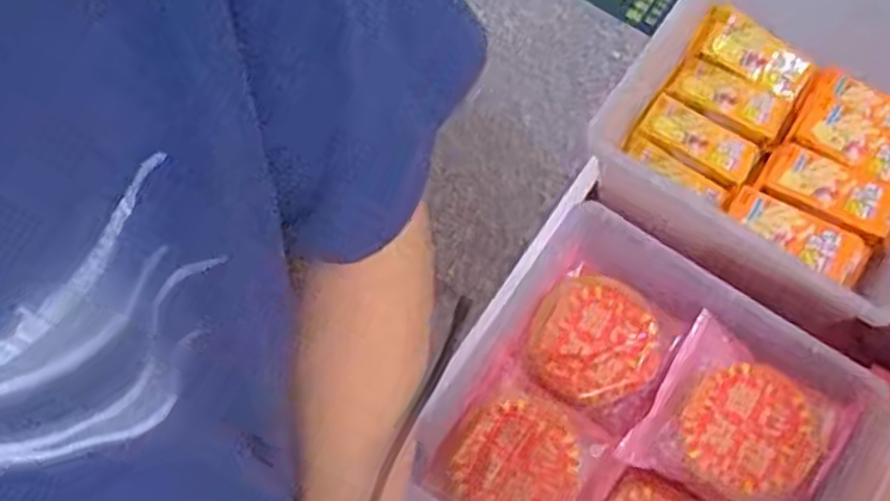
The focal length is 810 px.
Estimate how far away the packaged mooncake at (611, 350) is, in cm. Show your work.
Edge pixels: (535, 307), (661, 381)
Physical size ≈ 12.1 cm
Size in the image = √((661 - 535)² + (381 - 307)²) = 146 px
Depth = focal length × physical size / size in the image = 810 × 12.1 / 146 = 67.1 cm
